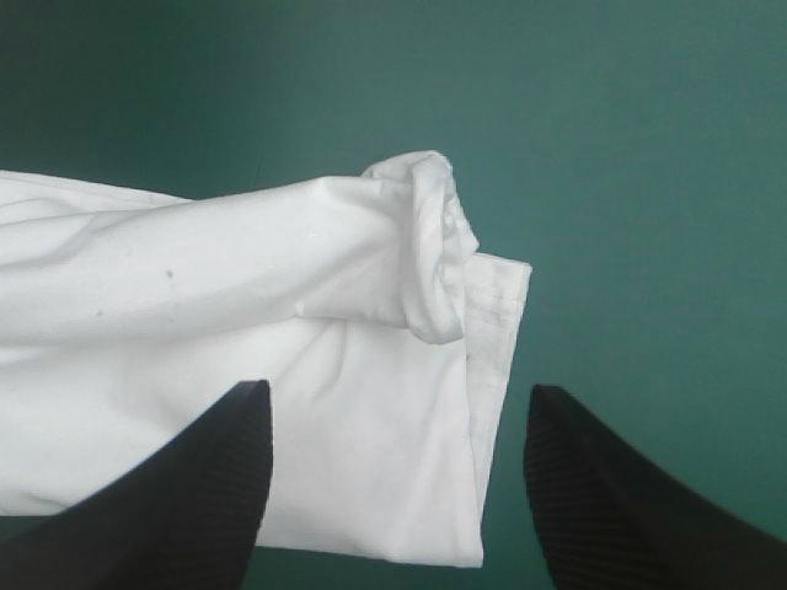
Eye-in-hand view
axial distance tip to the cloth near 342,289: 97 mm
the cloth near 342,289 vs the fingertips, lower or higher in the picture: higher
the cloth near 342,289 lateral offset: 19 mm to the left
